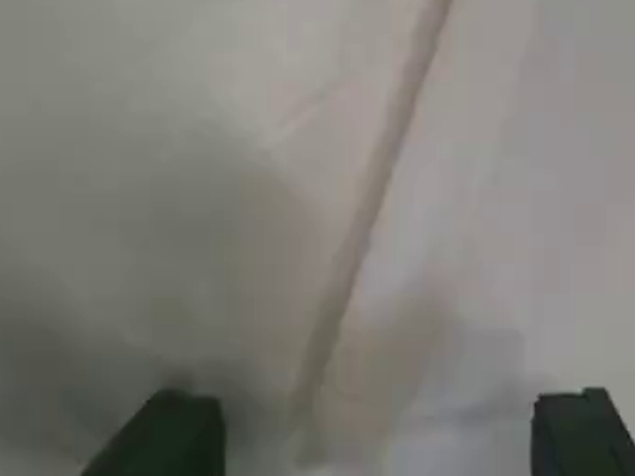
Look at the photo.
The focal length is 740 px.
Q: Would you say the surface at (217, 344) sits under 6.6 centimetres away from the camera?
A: no
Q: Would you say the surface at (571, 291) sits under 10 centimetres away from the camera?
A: no
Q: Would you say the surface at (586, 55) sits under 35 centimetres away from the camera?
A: yes
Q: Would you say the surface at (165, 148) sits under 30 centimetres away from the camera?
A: yes
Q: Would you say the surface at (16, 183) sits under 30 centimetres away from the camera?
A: yes
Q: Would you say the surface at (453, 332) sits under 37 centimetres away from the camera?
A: yes
